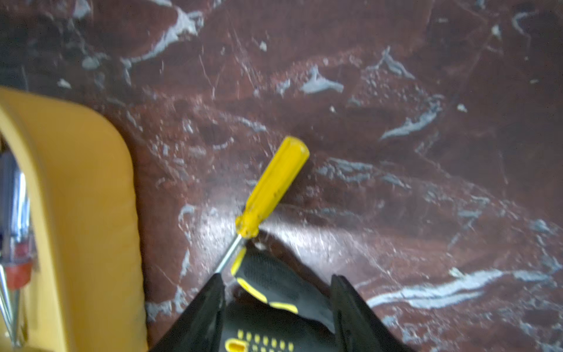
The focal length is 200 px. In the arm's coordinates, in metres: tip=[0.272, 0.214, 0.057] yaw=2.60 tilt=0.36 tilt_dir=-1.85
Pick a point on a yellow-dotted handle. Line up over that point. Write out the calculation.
Yellow-dotted handle: at (292, 154)
Going straight down, the gripper lands at: (284, 239)
Offset right in the picture: about 0.005 m
Offset up in the picture: about 0.058 m
Picture right, in the arm's axes = (cos(yaw), sin(yaw)) = (cos(2.60), sin(2.60)) = (-0.857, 0.516)
Picture up, in the arm's axes = (-sin(yaw), cos(yaw)) = (-0.516, -0.857)
Move = offset right * picture right + offset up * picture up = 0.005 * (-0.857, 0.516) + 0.058 * (-0.516, -0.857) = (-0.034, -0.047) m
New position = tip + move = (0.272, 0.214) + (-0.034, -0.047) = (0.238, 0.167) m
Distance to move = sqrt((-0.034)^2 + (-0.047)^2) = 0.058 m
Lined up before the move (within 0.02 m)? 0.058 >= 0.02, so no
